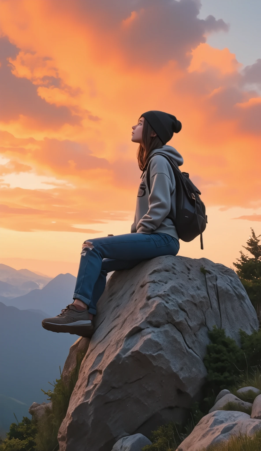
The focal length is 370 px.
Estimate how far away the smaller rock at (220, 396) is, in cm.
430.5
